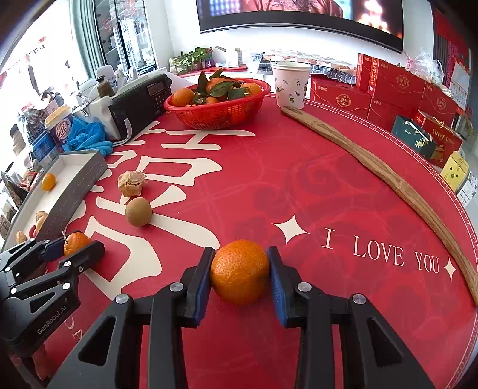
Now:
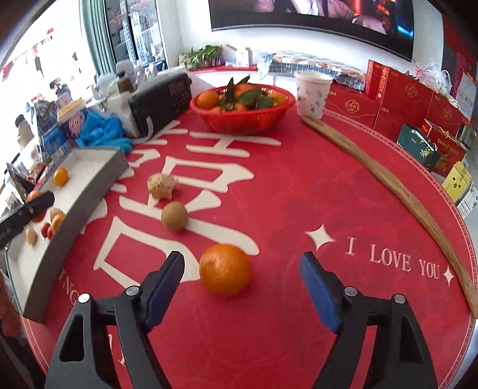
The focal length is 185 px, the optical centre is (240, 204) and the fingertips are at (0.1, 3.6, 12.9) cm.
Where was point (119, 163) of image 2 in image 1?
[98, 165]
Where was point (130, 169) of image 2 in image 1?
[109, 170]
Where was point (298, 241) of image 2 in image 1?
[265, 234]
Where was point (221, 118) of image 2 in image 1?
[191, 112]
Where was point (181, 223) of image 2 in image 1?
[143, 219]
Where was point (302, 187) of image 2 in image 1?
[274, 176]
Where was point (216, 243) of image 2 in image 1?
[177, 237]
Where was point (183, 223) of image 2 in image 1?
[146, 219]
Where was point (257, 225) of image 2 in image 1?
[220, 218]
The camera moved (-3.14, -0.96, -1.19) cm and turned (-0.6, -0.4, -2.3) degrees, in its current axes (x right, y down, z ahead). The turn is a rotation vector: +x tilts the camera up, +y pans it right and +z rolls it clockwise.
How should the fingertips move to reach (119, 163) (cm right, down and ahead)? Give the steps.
Same point in image 1: (98, 165)
Lens distortion: too large to triangulate
Depth by eye ≈ 22.6 cm
Right of the camera ≈ -17.9 cm
Down from the camera ≈ -6.1 cm
Offset = (right, down, depth) - fingertips = (-17.9, -6.1, 22.6) - (0.1, 3.6, 12.9) = (-18.0, -9.7, 9.7) cm
Would closing now pinch that exact spot? no
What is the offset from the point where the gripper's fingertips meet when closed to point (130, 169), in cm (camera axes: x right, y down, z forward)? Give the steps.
Same point in image 1: (109, 170)
Lens distortion: too large to triangulate
Depth by eye ≈ 24.1 cm
Right of the camera ≈ -16.7 cm
Down from the camera ≈ -5.3 cm
Offset = (right, down, depth) - fingertips = (-16.7, -5.3, 24.1) - (0.1, 3.6, 12.9) = (-16.8, -8.9, 11.2) cm
Would closing now pinch that exact spot? no
